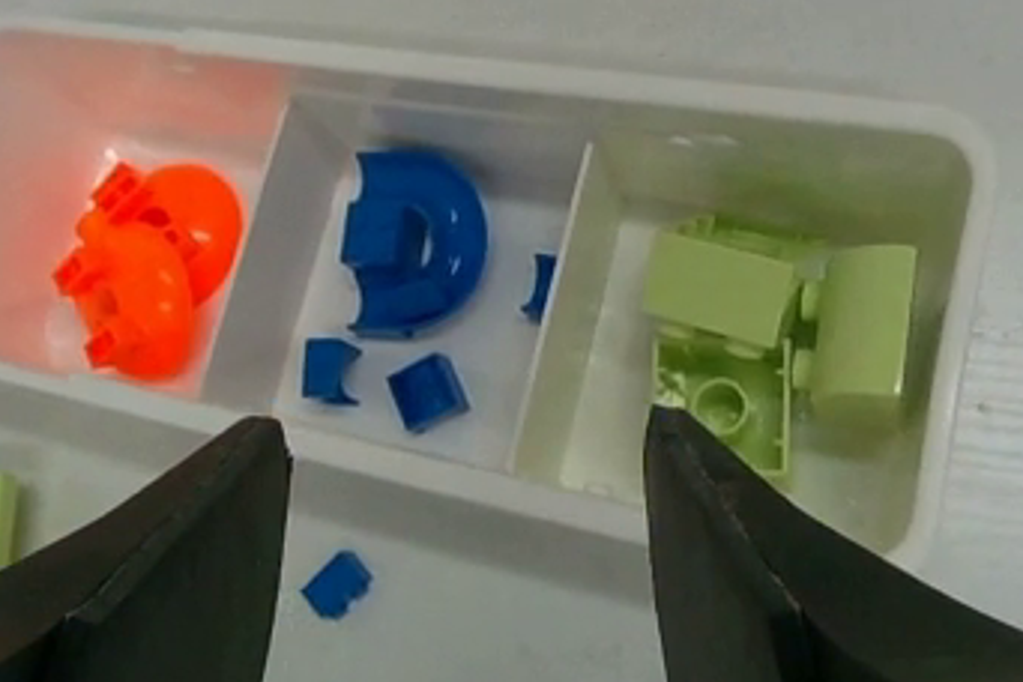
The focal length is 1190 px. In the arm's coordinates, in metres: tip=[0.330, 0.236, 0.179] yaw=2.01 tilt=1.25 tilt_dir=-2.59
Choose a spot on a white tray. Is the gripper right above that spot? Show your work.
White tray: pixel (961, 279)
Going straight down, the gripper lands at: (697, 575)
Error right in the picture: about 0.065 m
Error up in the picture: about 0.045 m
Picture right, in the arm's axes = (cos(yaw), sin(yaw)) = (cos(2.01), sin(2.01)) = (-0.425, 0.905)
Picture up, in the arm's axes = (-sin(yaw), cos(yaw)) = (-0.905, -0.425)
Move = error right * picture right + error up * picture up = 0.065 * (-0.425, 0.905) + 0.045 * (-0.905, -0.425) = (-0.068, 0.040) m
Goal = tip + move = (0.330, 0.236) + (-0.068, 0.040) = (0.262, 0.276) m
Length of the move = sqrt((-0.068)^2 + 0.040^2) = 0.079 m
Lined up (within 0.02 m)? 0.079 >= 0.02, so no
